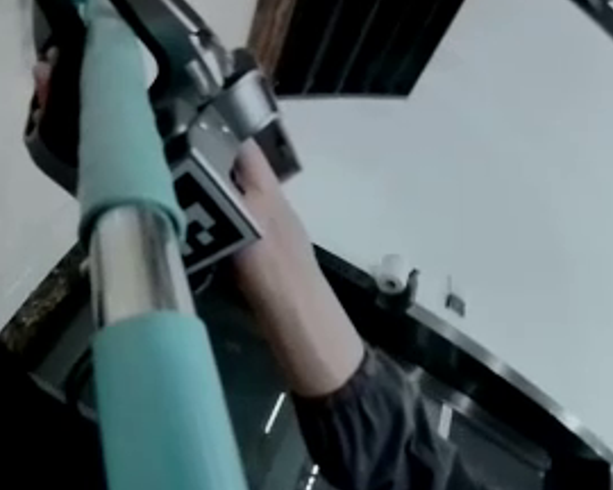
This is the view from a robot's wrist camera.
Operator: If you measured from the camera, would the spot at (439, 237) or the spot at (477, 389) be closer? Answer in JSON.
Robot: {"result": "spot at (477, 389)"}
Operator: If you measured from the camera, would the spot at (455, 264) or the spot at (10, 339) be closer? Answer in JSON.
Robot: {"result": "spot at (10, 339)"}
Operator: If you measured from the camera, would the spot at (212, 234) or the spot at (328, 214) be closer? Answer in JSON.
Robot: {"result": "spot at (212, 234)"}
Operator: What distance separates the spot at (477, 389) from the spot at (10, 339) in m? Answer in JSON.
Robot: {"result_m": 1.63}
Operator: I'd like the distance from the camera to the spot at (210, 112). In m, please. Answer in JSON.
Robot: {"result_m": 0.20}
